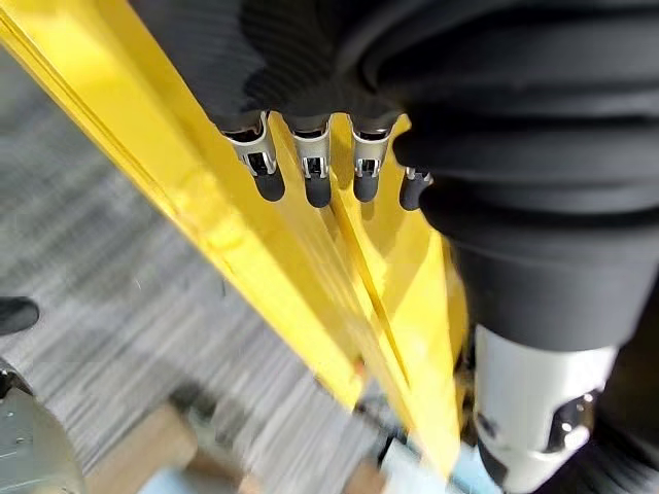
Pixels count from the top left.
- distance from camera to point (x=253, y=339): 99.0 cm
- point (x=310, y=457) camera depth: 138.9 cm
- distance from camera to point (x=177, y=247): 75.4 cm
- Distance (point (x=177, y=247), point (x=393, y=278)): 65.2 cm
